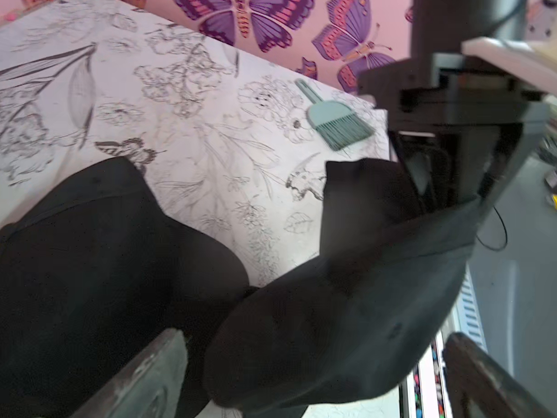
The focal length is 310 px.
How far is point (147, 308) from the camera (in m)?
0.273
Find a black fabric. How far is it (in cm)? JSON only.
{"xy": [332, 333], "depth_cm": 13.1}
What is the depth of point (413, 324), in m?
0.149
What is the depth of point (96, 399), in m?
0.066
